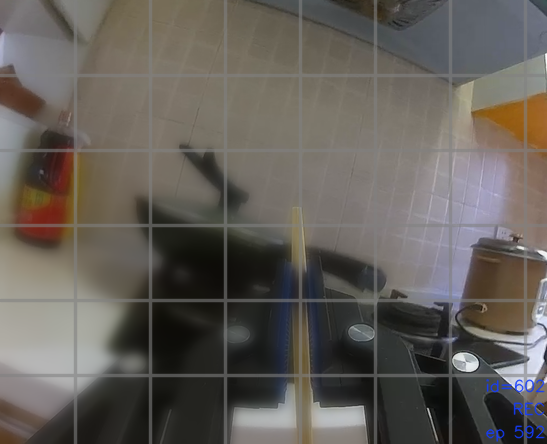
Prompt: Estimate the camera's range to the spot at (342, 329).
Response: 3.4 in

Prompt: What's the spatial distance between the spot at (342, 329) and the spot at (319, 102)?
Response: 34.2 in

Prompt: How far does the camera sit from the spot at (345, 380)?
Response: 2.8 in

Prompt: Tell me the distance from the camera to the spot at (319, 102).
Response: 34.2 in

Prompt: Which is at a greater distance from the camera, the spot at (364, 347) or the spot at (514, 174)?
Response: the spot at (514, 174)

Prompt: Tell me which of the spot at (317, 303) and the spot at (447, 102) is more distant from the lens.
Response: the spot at (447, 102)

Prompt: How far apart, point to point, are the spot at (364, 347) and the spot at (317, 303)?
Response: 0.9 in

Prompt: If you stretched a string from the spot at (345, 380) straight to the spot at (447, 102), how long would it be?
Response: 44.9 in

